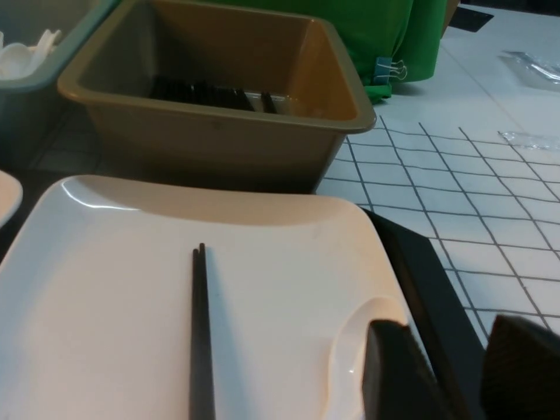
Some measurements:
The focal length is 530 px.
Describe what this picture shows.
A white tray holding dark chopsticks and a white spoon sits in front of plastic bins on a table, with dark gripper fingers at the lower right and a white surface with a black grid behind.
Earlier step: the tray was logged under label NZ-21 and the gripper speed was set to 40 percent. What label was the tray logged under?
NZ-21
Find the depth of the point at 224,185.
Somewhere near 41.8 cm.
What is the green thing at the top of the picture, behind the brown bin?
Green fabric with a binder clip
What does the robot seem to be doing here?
Sorting utensils into bins
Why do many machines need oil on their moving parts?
Oil reduces friction and wear between the parts as they move.
